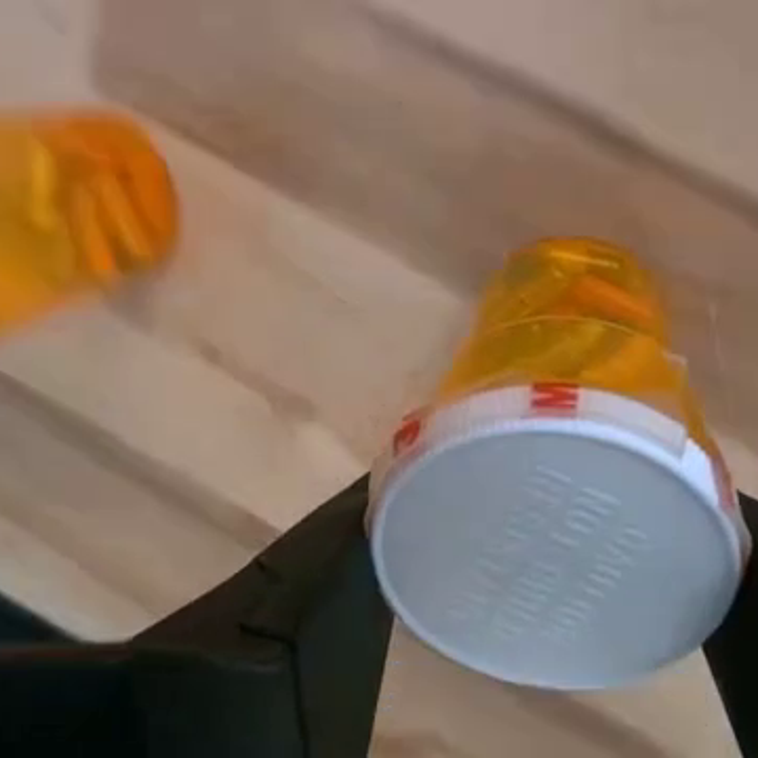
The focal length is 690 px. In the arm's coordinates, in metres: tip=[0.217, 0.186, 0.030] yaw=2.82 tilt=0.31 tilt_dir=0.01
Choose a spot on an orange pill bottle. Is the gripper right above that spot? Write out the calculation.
Orange pill bottle: pixel (559, 451)
Spot straight below the gripper: (545, 497)
Gap right in the image ≈ 0.005 m
Gap up in the image ≈ 0.026 m
Image right, in the arm's axes = (cos(yaw), sin(yaw)) = (cos(2.82), sin(2.82)) = (-0.949, 0.316)
Image up, in the arm's axes = (-sin(yaw), cos(yaw)) = (-0.316, -0.949)
Move = gap right * image right + gap up * image up = 0.005 * (-0.949, 0.316) + 0.026 * (-0.316, -0.949) = (-0.013, -0.023) m
Goal = tip + move = (0.217, 0.186) + (-0.013, -0.023) = (0.204, 0.163) m
Length of the move = sqrt((-0.013)^2 + (-0.023)^2) = 0.026 m
Lined up (within 0.02 m)? 0.026 >= 0.02, so no
